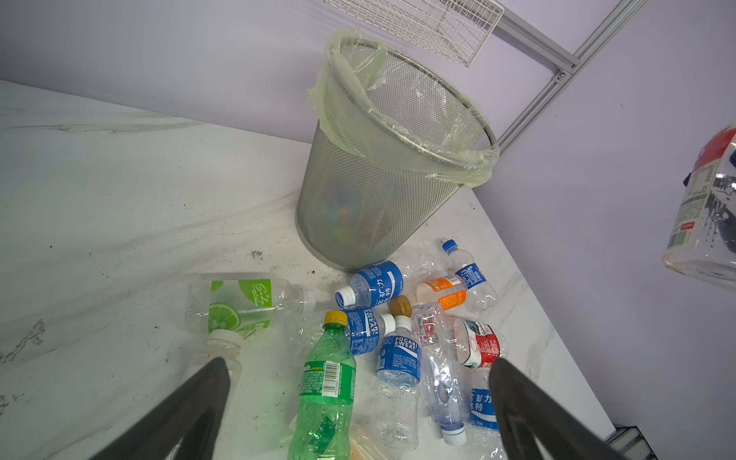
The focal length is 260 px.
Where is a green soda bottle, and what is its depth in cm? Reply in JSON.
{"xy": [320, 439], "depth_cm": 25.3}
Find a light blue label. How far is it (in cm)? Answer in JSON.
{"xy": [481, 406], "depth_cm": 39.8}
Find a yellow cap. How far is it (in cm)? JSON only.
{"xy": [335, 317], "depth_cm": 33.4}
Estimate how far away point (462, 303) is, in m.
0.508
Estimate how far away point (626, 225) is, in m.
0.591
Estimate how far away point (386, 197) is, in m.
0.335
